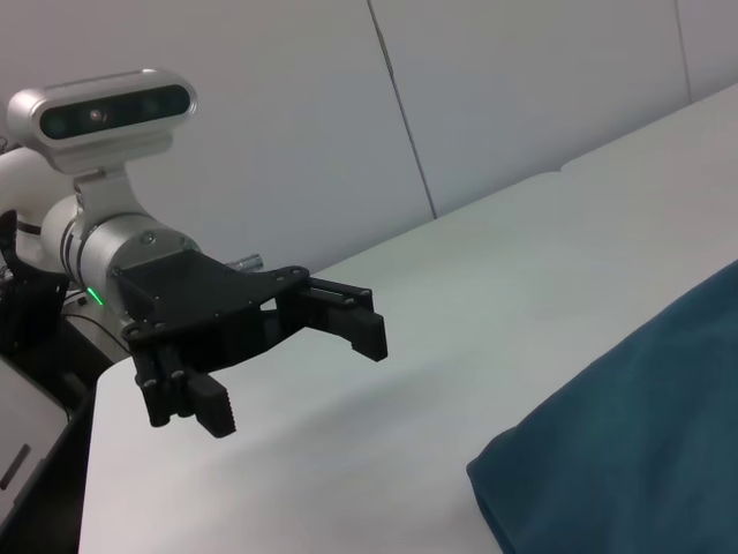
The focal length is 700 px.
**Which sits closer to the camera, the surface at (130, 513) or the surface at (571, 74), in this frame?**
surface at (130, 513)

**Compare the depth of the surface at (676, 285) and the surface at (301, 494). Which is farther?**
surface at (676, 285)

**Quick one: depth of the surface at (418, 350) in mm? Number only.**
598

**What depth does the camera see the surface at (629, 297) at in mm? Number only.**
554

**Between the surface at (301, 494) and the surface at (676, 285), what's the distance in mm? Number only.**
323

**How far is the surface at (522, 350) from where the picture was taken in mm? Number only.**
539

